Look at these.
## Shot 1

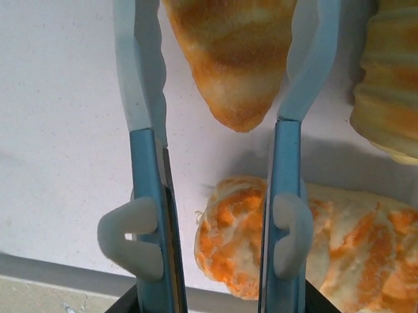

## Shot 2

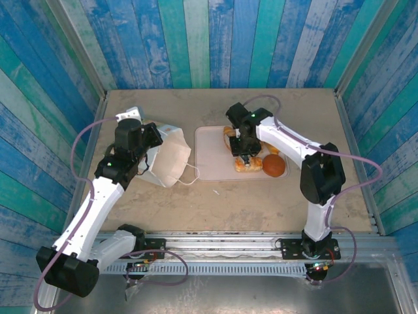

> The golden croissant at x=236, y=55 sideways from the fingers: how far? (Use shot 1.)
6 mm to the right, approximately.
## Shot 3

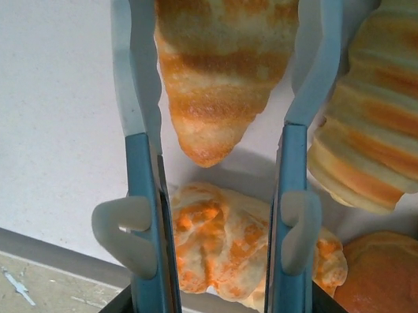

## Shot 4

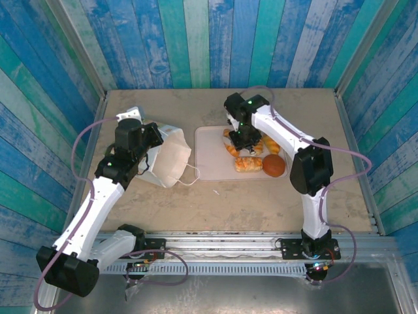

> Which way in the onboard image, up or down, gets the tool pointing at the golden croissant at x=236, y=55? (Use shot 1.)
Looks like up.
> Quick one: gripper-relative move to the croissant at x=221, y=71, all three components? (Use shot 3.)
To get to the croissant at x=221, y=71: 1 mm to the left, 56 mm up and 67 mm forward.
